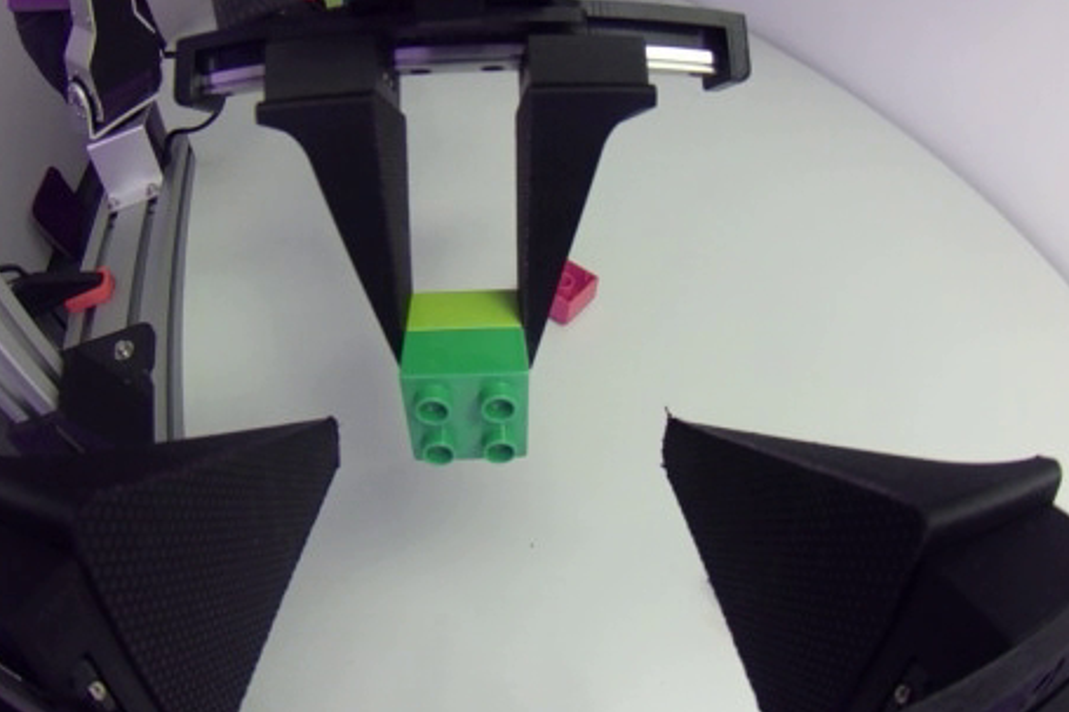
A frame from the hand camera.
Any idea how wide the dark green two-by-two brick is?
about 3.0 cm
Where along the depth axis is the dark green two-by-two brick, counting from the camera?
about 12.7 cm
